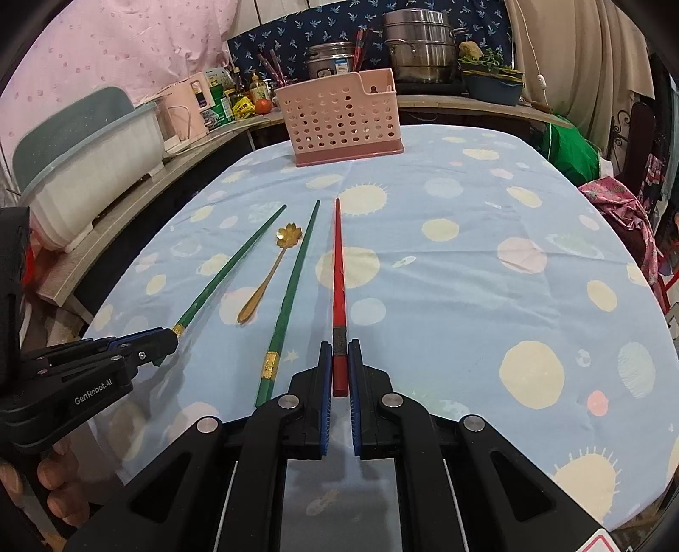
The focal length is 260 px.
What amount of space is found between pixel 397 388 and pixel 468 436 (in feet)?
0.272

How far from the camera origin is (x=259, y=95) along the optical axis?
3.141ft

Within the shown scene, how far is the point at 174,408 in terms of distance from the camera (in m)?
0.149

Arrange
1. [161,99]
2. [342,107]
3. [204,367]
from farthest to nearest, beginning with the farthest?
[161,99] → [342,107] → [204,367]

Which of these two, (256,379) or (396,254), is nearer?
(256,379)

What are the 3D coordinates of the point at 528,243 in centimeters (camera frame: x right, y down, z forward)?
(16.8, -3.8, 19.1)

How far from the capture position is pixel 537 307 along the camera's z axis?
0.149m

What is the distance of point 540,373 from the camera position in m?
0.119

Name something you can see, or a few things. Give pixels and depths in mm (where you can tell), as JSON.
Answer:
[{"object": "free green chopstick", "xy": [288, 299], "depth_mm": 200}, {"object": "red chopstick", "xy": [338, 271]}, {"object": "stacked steel pots", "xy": [420, 47]}, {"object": "held green chopstick", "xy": [227, 271], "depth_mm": 240}, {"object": "white tub", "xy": [97, 169]}, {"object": "pink basket", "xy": [344, 119], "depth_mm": 346}]

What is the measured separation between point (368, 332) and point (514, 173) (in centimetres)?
31.5

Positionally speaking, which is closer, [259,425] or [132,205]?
[259,425]

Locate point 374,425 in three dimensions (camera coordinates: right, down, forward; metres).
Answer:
(0.010, 0.041, 0.069)

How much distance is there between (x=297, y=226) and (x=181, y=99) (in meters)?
0.784

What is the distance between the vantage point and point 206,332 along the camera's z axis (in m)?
0.196

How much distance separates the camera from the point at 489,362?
13.4 cm

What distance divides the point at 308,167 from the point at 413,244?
0.267 meters

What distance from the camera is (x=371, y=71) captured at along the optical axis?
326mm

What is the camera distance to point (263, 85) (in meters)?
0.942
